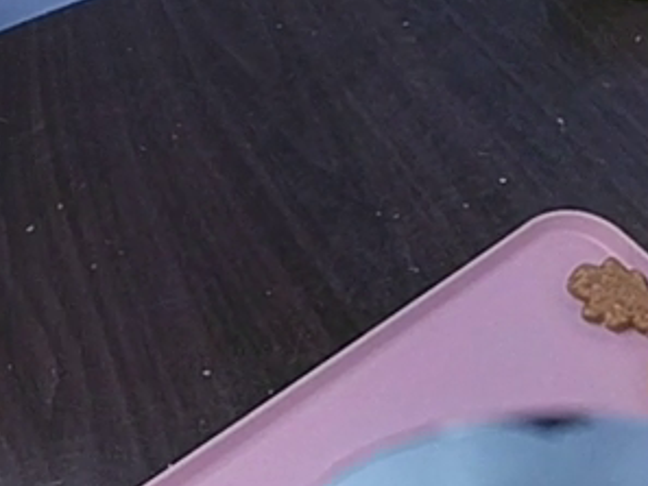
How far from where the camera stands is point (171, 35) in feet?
1.62

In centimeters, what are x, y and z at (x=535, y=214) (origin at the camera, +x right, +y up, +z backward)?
(11.3, 1.5, -38.4)

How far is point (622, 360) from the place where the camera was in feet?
1.07

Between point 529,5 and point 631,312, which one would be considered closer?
point 631,312

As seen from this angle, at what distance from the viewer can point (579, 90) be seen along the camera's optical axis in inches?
17.28

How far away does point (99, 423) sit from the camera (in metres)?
0.33

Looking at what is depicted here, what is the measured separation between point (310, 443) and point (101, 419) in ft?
0.33

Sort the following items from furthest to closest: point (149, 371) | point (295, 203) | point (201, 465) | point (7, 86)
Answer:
point (7, 86) → point (295, 203) → point (149, 371) → point (201, 465)

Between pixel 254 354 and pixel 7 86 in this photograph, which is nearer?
pixel 254 354

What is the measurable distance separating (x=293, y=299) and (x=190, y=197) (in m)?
0.09

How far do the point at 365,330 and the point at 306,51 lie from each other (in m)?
0.21

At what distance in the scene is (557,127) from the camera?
0.42 m

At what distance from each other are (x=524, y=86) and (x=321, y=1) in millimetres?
159

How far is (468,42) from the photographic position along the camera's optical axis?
47.1cm

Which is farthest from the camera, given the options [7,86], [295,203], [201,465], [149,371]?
[7,86]

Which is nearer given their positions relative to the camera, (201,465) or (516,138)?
(201,465)

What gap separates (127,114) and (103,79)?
0.04 metres

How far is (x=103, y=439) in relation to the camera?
327 mm

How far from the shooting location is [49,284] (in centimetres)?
37.9

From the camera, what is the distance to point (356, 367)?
33.6 cm

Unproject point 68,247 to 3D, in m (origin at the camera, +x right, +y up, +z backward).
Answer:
(-0.141, -0.003, -0.393)

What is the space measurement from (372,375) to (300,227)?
3.71 inches

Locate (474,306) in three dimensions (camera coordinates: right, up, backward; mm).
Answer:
(72, -31, -350)
